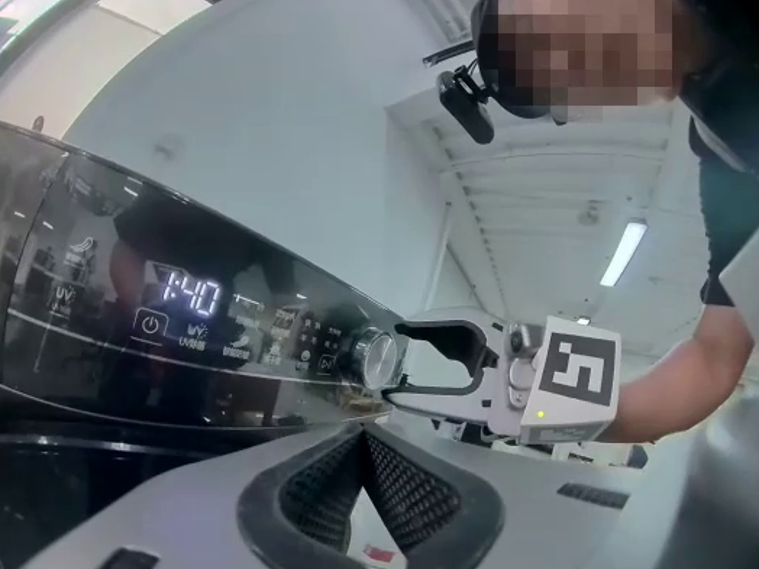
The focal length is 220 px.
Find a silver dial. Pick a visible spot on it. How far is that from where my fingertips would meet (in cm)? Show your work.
Where the fingertips would meet: pixel (375, 417), depth ≈ 11.0 cm
Silver dial: pixel (377, 349), depth ≈ 22.4 cm
Forward = object depth - fingertip depth = 22.4 - 11.0 = 11.4 cm
Right of the fingertips ≈ 1.0 cm
Down from the fingertips ≈ -2.0 cm
Distance = √(forward² + right² + down²) = √(11.4² + 1.0² + (-2.0)²) = 11.6 cm
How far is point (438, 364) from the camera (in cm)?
299.8
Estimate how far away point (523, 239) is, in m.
2.47
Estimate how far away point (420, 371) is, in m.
2.60
